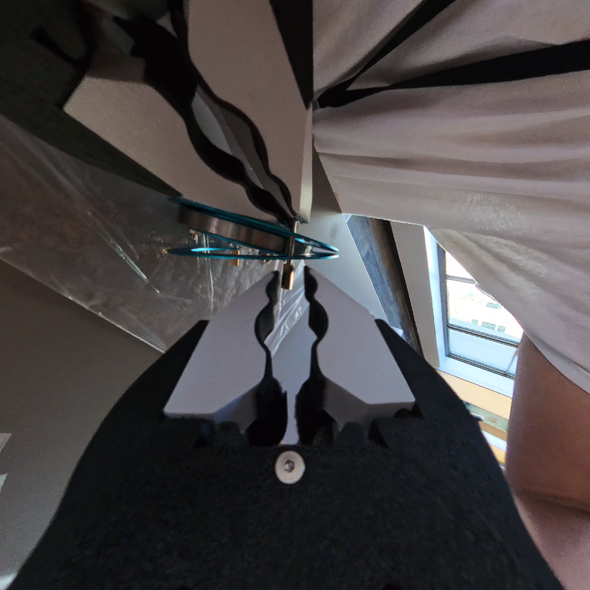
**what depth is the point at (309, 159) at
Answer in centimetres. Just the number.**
10.7

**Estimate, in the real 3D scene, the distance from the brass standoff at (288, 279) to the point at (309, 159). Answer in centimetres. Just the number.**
6.6

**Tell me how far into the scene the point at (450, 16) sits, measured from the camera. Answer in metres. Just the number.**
0.158

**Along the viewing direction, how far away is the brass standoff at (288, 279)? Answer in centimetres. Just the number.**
15.0

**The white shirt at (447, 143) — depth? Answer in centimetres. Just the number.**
21.3

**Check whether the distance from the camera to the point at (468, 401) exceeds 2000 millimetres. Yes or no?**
Yes

